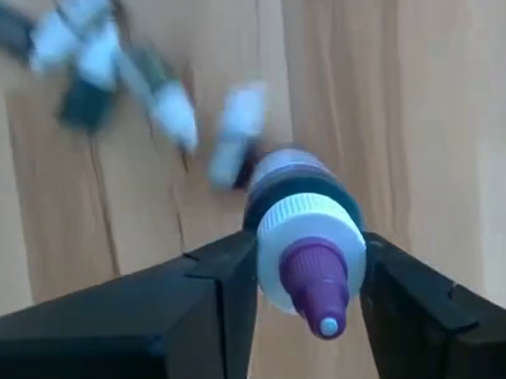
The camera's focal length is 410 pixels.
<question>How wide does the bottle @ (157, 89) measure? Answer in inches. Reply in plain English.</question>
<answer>The bottle @ (157, 89) is roughly 0.8 inches across.</answer>
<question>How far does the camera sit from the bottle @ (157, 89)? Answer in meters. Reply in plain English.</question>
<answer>The bottle @ (157, 89) appears at a camera distance of 0.178 meters.</answer>
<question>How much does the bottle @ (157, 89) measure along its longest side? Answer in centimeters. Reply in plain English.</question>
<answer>From one end to the other, the bottle @ (157, 89) is roughly 5.0 centimeters.</answer>
